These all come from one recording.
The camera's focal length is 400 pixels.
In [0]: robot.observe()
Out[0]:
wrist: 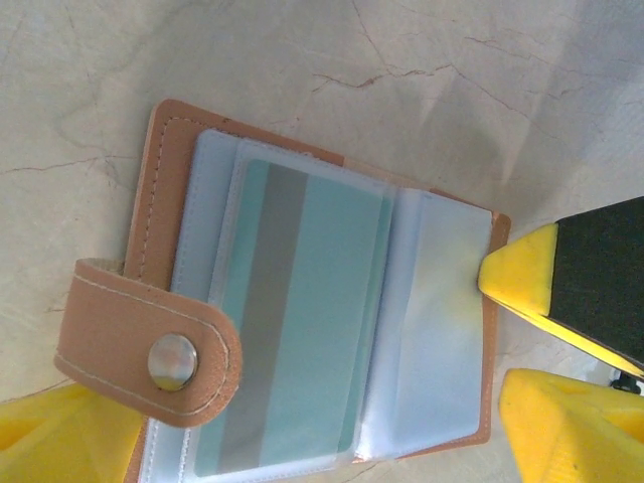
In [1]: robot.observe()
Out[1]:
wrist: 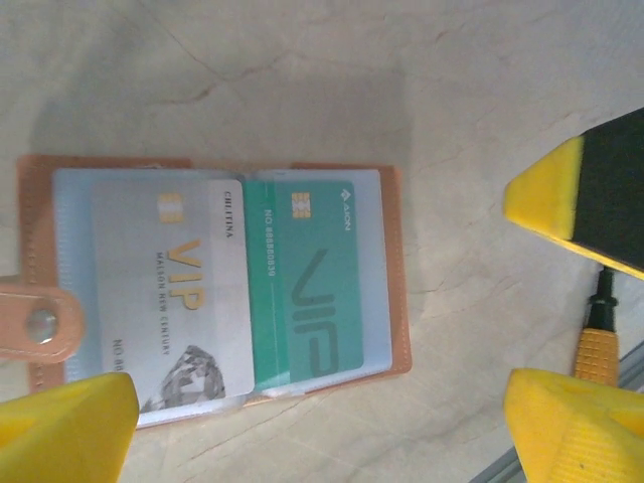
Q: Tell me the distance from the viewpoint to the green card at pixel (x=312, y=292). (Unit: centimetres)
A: About 17.1 centimeters
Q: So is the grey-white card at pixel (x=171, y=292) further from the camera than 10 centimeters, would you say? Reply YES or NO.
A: YES
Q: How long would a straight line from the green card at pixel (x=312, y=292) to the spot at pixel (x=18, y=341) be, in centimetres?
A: About 10.3 centimeters
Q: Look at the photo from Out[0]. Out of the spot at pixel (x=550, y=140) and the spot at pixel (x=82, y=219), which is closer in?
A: The spot at pixel (x=82, y=219)
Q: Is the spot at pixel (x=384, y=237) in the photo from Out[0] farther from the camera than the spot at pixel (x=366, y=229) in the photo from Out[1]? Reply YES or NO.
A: NO
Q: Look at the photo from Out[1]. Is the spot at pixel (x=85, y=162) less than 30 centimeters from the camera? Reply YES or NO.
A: YES
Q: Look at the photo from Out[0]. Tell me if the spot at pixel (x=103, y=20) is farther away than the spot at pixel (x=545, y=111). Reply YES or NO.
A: NO
